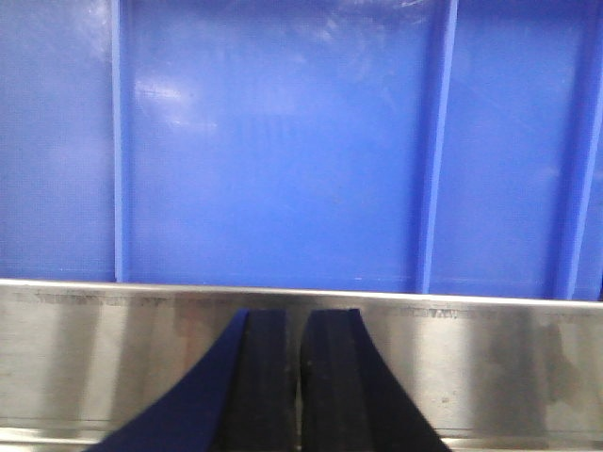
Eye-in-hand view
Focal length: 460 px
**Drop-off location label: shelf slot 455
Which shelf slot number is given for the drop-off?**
The drop-off is shelf slot 455.

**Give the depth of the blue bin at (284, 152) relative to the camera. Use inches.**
About 8.8 in.

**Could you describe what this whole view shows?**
A bright blue, plastic-looking surface with upright ribs fills the upper part of the view. Below it is a wide band of shiny, scuffed metal running from side to side. Two dark gripper fingers reach in from the bottom edge, close together.

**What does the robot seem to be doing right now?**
The gripper is positioned in front of a metal band and a blue ribbed surface, but the photo doesn't make the exact task clear.

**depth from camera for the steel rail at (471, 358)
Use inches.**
Around 8.8 in.

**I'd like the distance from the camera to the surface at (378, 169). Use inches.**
I'd say 8.8 in.

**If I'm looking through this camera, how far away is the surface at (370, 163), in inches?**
Estimated at 8.9 in.

